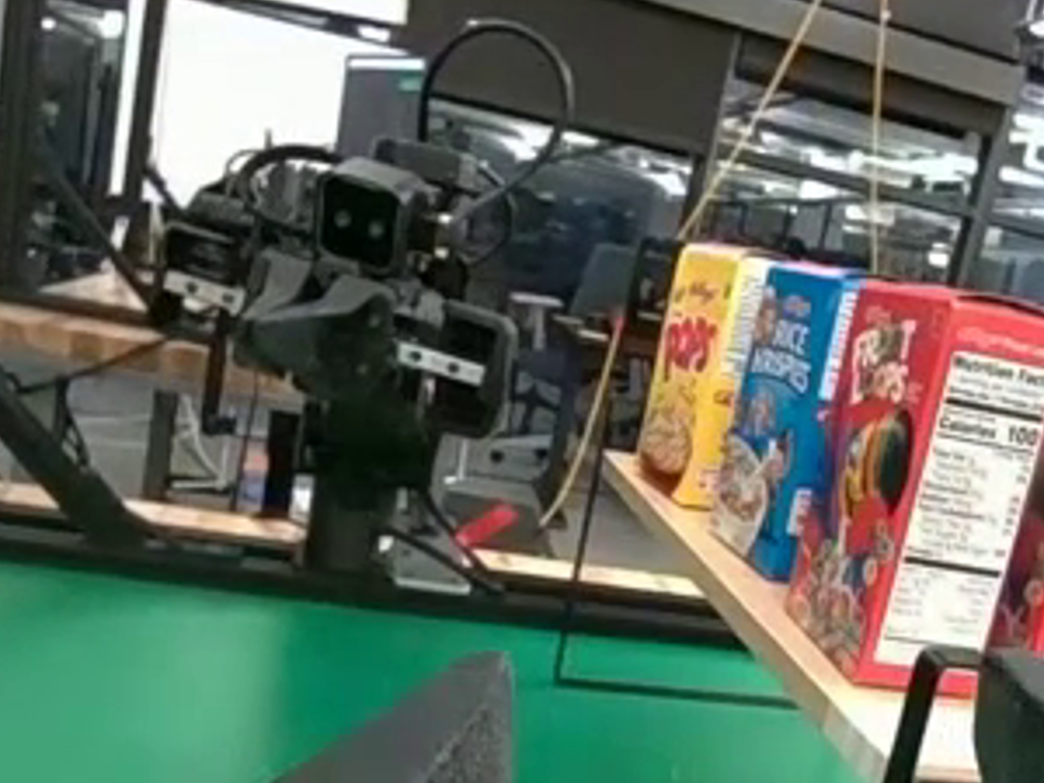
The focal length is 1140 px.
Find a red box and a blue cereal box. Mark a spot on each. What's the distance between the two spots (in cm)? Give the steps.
Red box: at (955, 363), depth ≈ 32.9 cm
Blue cereal box: at (777, 457), depth ≈ 47.0 cm
Offset across the image ≈ 4.2 cm
Depth offset = 47.0 - 32.9 = 14.1 cm
Straight-line distance = √(offset across the image² + depth offset²) = √(4.2² + 14.1²) = 14.7 cm
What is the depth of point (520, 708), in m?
0.620
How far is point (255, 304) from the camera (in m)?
0.511
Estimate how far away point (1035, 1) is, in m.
4.297
